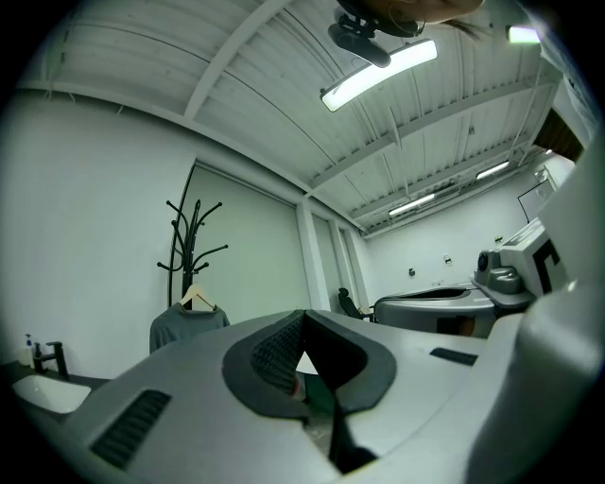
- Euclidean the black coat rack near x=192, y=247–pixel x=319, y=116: 174 cm
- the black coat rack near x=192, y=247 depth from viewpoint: 60 cm
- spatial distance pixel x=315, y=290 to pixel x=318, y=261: 42 cm
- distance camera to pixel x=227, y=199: 139 cm
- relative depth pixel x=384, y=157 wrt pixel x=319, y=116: 62 cm
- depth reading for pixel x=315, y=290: 182 cm
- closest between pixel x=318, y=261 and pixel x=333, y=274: Pixel x=318, y=261
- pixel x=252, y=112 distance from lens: 113 cm
